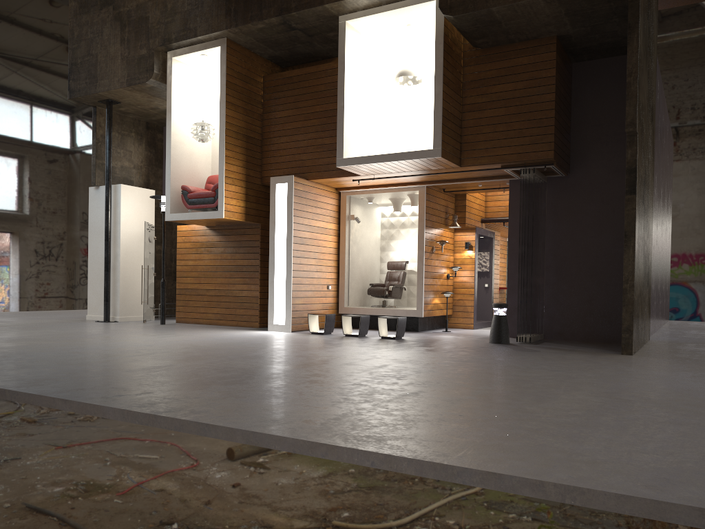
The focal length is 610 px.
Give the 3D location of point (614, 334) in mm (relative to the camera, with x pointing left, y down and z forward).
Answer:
(-4645, 698, 10813)

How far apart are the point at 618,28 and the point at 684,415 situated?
7.38 m

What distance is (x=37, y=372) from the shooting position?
6.15 m

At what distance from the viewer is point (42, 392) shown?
200 inches

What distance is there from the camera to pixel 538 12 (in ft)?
30.0

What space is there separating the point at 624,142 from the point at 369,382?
755 cm

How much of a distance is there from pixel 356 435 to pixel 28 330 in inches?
376

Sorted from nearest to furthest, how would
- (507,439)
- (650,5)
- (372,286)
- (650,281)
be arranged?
(507,439)
(650,5)
(650,281)
(372,286)

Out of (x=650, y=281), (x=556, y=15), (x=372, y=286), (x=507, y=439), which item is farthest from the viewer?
(x=372, y=286)

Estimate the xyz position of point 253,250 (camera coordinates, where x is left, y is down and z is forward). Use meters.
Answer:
(2.12, -0.96, 13.07)

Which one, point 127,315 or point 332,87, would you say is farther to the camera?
point 127,315

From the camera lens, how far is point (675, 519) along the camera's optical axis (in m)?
2.69

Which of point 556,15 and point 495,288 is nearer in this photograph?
point 556,15

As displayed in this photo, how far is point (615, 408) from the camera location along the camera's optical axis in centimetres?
485

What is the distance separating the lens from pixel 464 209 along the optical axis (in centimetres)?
1384

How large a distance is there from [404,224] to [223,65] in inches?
211

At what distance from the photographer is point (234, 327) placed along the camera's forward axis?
515 inches

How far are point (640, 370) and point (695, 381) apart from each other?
825 millimetres

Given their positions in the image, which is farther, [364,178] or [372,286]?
[372,286]

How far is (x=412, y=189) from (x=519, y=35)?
366 centimetres

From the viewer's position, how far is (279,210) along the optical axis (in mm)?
12119

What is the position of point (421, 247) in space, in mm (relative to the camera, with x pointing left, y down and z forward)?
(-1404, -971, 12501)

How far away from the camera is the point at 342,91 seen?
10870 millimetres
